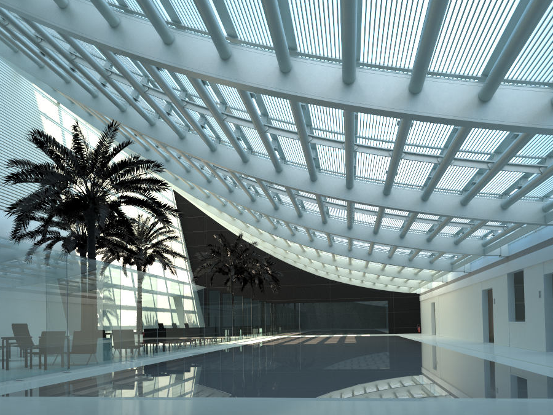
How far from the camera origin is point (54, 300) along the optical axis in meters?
11.2

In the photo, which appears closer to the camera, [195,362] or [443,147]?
[443,147]

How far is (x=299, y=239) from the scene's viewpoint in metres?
26.5

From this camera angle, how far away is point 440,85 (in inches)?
320

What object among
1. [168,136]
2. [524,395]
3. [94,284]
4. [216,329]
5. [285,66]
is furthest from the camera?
[216,329]

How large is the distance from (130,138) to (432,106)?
1626 centimetres

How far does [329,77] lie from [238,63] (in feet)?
4.62

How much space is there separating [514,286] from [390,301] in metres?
23.2

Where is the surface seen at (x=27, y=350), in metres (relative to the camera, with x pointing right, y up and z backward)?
(-4.88, -2.75, -10.07)

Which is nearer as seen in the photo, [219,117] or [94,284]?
[219,117]

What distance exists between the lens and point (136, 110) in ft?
47.3

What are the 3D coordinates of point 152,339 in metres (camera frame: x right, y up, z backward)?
(-3.97, -4.16, -16.53)

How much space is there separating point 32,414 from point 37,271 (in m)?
5.66

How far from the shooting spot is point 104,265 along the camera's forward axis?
543 inches

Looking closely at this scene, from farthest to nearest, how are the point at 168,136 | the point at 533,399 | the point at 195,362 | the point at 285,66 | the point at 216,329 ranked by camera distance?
1. the point at 216,329
2. the point at 168,136
3. the point at 195,362
4. the point at 285,66
5. the point at 533,399

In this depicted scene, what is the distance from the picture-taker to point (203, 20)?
768cm

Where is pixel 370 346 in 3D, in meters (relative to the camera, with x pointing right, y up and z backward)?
(3.96, -5.75, -21.87)

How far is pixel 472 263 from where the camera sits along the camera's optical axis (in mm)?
24628

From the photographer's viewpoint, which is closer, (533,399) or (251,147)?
(533,399)

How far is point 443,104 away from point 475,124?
0.53 m

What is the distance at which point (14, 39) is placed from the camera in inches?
587

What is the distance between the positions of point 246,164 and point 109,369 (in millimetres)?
6399

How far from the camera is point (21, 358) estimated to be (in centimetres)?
985
